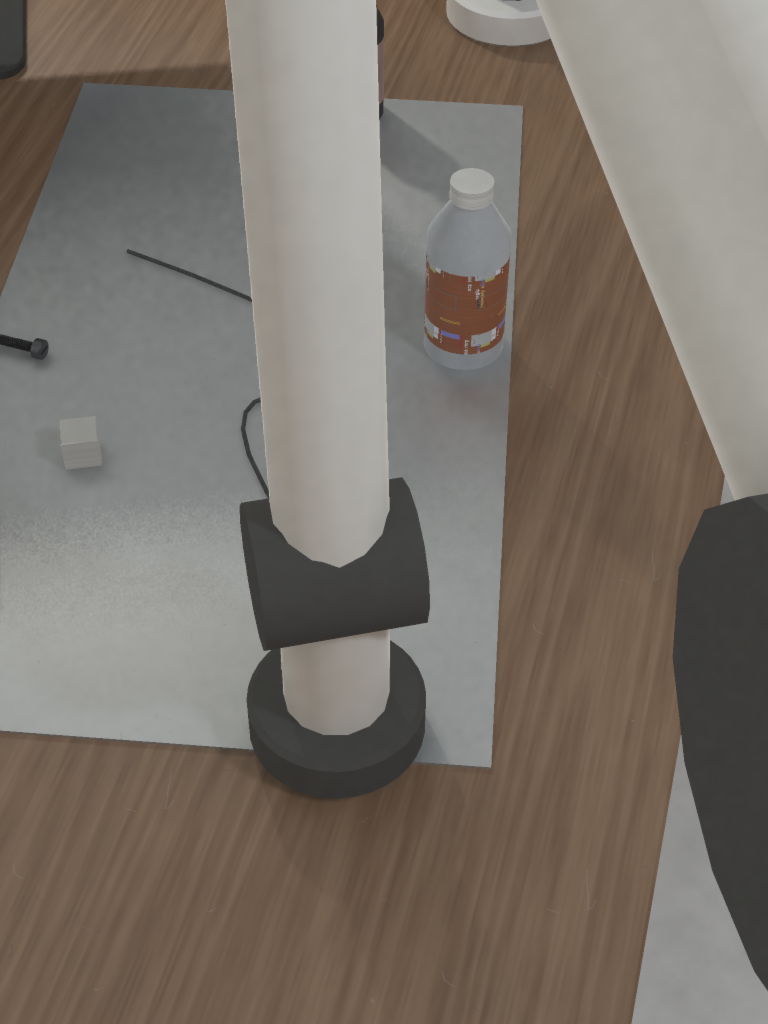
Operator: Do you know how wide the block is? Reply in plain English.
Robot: roughly 25 millimetres
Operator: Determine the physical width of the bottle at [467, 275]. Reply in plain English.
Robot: Around 57 millimetres across.
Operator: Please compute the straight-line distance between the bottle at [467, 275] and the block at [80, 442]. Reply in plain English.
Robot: Approximately 289 millimetres.
